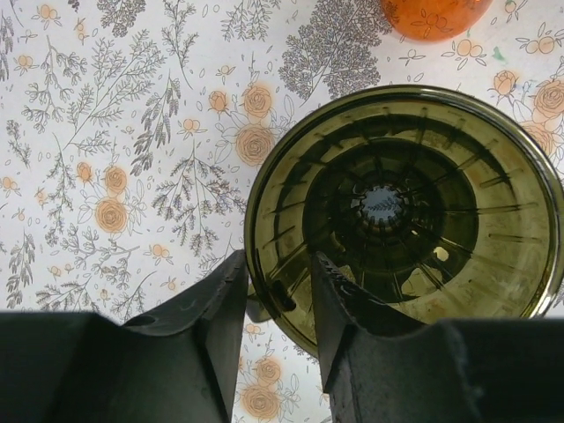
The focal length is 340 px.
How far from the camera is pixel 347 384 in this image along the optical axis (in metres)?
0.077

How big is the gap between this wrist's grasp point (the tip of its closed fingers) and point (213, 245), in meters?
0.221

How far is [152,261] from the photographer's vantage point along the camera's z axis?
1.235 ft

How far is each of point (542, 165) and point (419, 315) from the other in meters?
0.074

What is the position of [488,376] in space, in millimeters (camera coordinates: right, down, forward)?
(19, 15, 32)

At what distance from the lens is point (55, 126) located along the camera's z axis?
37.2 centimetres

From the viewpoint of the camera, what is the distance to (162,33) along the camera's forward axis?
0.332 metres

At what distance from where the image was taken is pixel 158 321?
7.2 centimetres

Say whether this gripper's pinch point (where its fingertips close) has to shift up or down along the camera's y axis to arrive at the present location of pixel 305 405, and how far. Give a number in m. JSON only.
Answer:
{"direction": "down", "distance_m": 0.188}

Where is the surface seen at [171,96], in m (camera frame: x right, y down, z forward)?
(-0.111, -0.118, 0.341)

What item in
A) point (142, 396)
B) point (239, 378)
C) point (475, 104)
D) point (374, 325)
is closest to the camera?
point (142, 396)

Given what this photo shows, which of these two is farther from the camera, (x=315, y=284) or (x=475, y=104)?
(x=315, y=284)

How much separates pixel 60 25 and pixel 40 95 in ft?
0.251

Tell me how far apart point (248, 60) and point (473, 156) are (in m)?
0.251

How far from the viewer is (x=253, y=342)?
369 mm

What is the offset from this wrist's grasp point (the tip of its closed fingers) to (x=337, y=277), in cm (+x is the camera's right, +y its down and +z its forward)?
(2.0, 0.1, -3.8)

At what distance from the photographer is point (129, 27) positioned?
0.337m

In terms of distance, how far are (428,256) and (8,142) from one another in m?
0.456

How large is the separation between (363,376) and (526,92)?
31.5 centimetres

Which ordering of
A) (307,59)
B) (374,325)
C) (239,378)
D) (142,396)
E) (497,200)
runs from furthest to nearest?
(239,378) > (307,59) > (497,200) > (374,325) > (142,396)

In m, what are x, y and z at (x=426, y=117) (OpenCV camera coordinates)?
(0.050, -0.034, 0.120)

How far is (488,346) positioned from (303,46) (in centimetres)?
32.2

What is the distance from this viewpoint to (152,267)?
378mm

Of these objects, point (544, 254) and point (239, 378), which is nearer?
point (544, 254)

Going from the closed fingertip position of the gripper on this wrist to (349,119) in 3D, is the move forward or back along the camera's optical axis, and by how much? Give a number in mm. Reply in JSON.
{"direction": "back", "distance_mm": 29}

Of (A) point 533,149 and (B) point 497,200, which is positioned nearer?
(A) point 533,149

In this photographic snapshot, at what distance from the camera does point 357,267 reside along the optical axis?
0.535 ft
